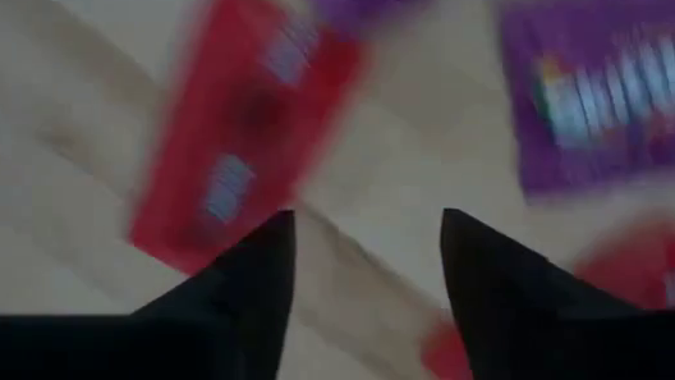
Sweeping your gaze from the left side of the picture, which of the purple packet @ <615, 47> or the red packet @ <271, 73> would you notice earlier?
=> the red packet
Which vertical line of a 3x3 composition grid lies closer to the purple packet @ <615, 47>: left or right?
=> right
